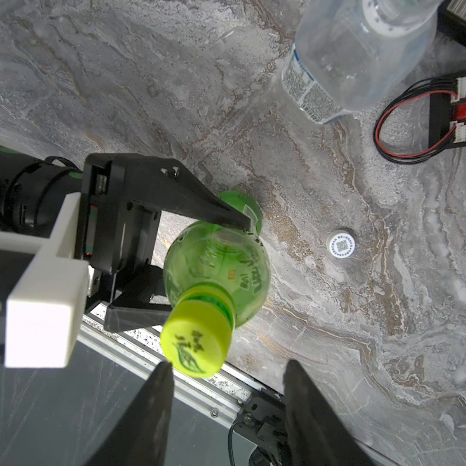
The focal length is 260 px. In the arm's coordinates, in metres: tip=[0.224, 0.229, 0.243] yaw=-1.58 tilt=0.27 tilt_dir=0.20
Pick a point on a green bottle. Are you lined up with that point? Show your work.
Green bottle: pixel (232, 249)
Spot straight below the gripper: (233, 346)
Gap right in the image ≈ -0.003 m
Gap up in the image ≈ 0.028 m
Image right, in the arm's axes = (cos(yaw), sin(yaw)) = (cos(-1.58), sin(-1.58)) = (-0.009, -1.000)
Image up, in the arm's axes = (-sin(yaw), cos(yaw)) = (1.000, -0.009)
Move = gap right * image right + gap up * image up = -0.003 * (-0.009, -1.000) + 0.028 * (1.000, -0.009) = (0.028, 0.003) m
Target = tip + move = (0.224, 0.229) + (0.028, 0.003) = (0.252, 0.232) m
Length of the move = sqrt(0.028^2 + 0.003^2) = 0.028 m
Lined up (within 0.02 m)? 0.028 >= 0.02, so no
